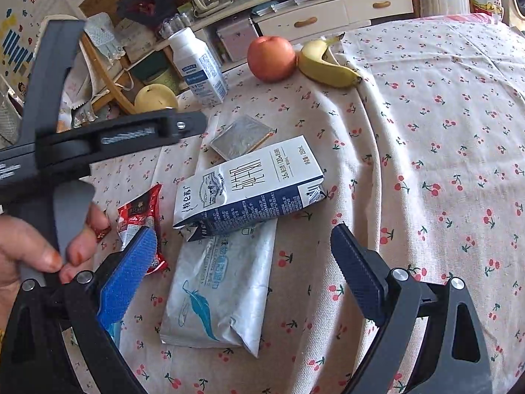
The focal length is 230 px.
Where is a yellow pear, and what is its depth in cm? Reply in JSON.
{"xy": [156, 97], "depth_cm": 37.0}
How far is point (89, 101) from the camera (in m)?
1.23
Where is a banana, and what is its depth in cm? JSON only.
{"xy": [326, 64], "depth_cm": 26.9}
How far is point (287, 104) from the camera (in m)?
0.29
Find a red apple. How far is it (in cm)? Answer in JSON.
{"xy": [271, 58], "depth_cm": 31.2}
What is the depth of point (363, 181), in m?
0.17
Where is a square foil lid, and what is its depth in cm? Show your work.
Position in the image: (240, 140)
Edge pixels: (220, 156), (260, 121)
Apparent size = √((260 - 220)² + (156 - 121)²) = 53 px
Physical size ≈ 6.8 cm
Distance from the camera = focal length · physical size / apparent size = 230 · 6.8 / 53 = 29.5 cm
